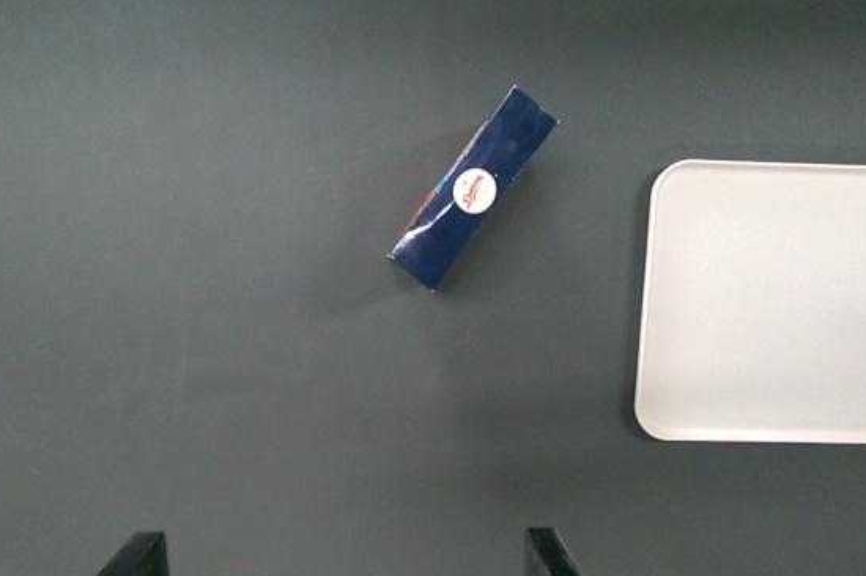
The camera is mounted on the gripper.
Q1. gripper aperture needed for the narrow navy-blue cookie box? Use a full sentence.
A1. For the narrow navy-blue cookie box, the width is 4.1 cm.

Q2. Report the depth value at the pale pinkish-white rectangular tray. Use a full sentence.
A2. In this image, the depth of the pale pinkish-white rectangular tray is roughly 58.0 cm.

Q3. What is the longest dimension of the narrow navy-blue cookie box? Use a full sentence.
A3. Along its longest axis, the narrow navy-blue cookie box measures 14.9 cm.

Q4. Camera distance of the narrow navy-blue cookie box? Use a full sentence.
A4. The distance between the lens and the narrow navy-blue cookie box is 44.7 cm.

